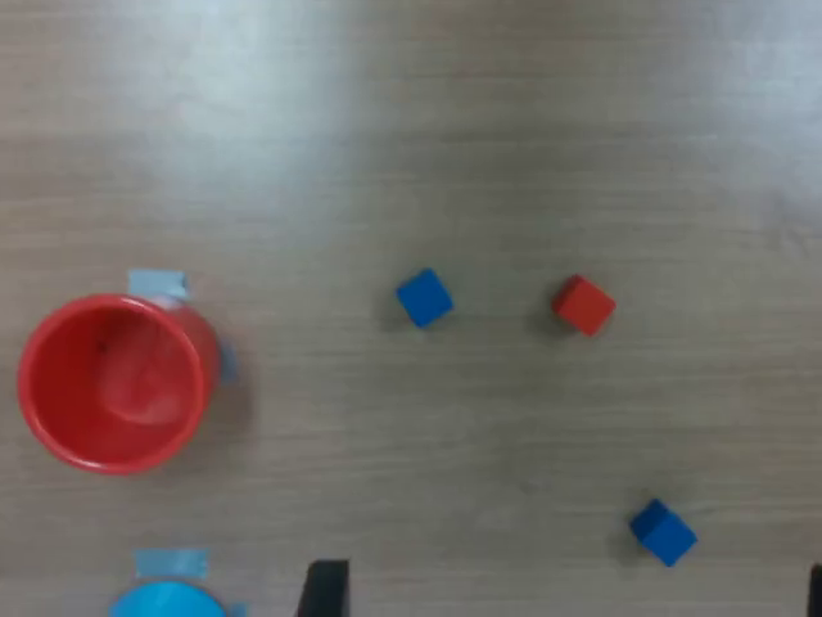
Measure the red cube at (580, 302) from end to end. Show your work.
True span ≈ 3.0 cm
Endpoints: (563, 291), (605, 320)
Apparent span = √((605 - 563)² + (320 - 291)²) = 51 px
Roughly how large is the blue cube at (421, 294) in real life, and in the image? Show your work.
True span ≈ 2.7 cm
Endpoints: (412, 279), (437, 318)
Apparent span = √((437 - 412)² + (318 - 279)²) = 46 px
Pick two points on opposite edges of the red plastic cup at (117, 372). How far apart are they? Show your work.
True span ≈ 9.4 cm
Endpoints: (108, 473), (125, 295)
Apparent span = √((125 - 108)² + (473 - 295)²) = 179 px
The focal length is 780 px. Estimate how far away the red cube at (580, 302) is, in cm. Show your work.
Distance from the camera = focal length · true span / apparent span = 780 · 3.0 / 51 = 45.9 cm
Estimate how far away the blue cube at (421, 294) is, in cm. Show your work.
Distance from the camera = focal length · true span / apparent span = 780 · 2.7 / 46 = 45.8 cm
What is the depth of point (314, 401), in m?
0.486
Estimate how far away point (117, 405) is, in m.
0.476
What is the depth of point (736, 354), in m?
0.489
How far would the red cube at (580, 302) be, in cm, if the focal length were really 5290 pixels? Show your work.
Distance from the camera = focal length · true span / apparent span = 5290 · 3.0 / 51 = 311.2 cm
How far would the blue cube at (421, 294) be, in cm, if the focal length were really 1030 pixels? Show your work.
Distance from the camera = focal length · true span / apparent span = 1030 · 2.7 / 46 = 60.5 cm
